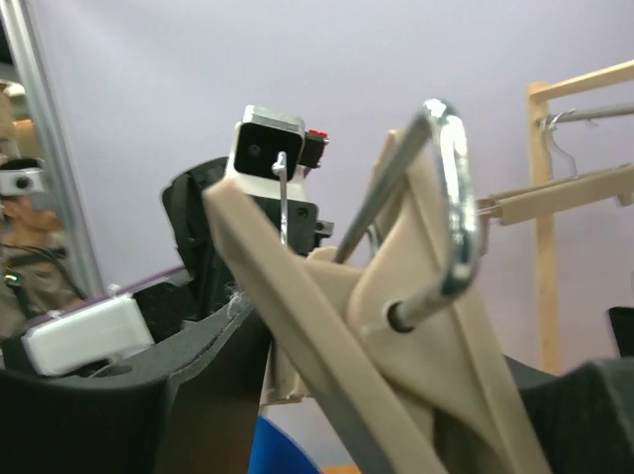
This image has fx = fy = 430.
the blue cloth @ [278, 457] horizontal side vs hand	Left.
